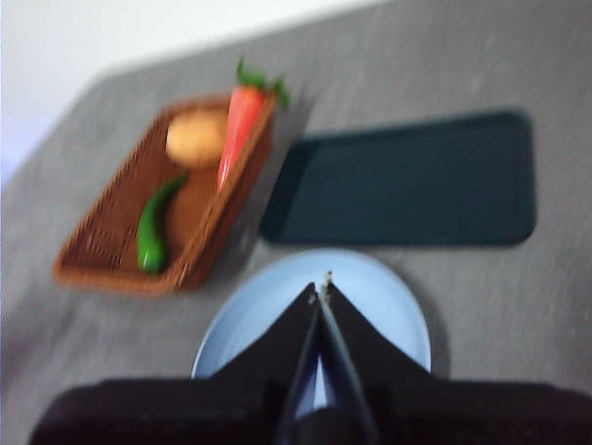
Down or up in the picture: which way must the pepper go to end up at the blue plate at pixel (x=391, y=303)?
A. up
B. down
B.
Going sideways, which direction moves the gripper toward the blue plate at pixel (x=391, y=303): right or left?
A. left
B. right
B.
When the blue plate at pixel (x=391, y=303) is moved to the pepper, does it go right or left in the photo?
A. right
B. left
B.
